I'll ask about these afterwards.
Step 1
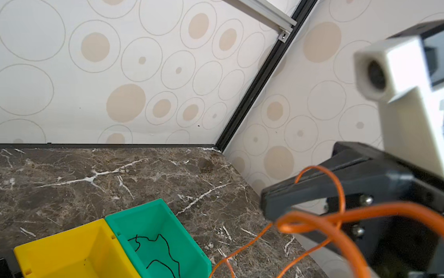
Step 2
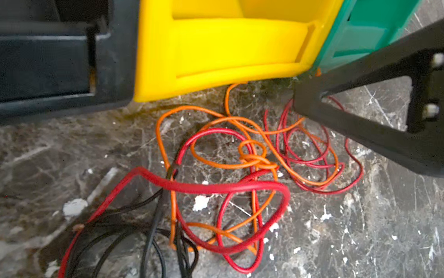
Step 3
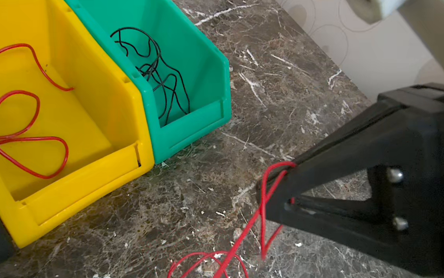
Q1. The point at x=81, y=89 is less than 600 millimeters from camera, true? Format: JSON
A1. {"estimate": true}

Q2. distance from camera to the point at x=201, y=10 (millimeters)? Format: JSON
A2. {"estimate_mm": 499}

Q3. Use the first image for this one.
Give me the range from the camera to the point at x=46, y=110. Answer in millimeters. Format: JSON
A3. {"estimate_mm": 525}

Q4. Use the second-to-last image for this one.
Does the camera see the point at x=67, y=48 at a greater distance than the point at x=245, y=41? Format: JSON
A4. {"estimate": false}

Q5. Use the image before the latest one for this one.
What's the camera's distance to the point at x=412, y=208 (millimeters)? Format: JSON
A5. {"estimate_mm": 300}

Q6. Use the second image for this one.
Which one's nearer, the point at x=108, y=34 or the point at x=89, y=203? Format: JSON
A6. {"estimate": "point at x=108, y=34"}

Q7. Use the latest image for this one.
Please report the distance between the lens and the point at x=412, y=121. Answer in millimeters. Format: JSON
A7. {"estimate_mm": 111}

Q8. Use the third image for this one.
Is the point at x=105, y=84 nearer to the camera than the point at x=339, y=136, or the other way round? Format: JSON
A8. {"estimate": "point at x=339, y=136"}

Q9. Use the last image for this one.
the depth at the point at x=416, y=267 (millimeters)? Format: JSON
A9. {"estimate_mm": 122}

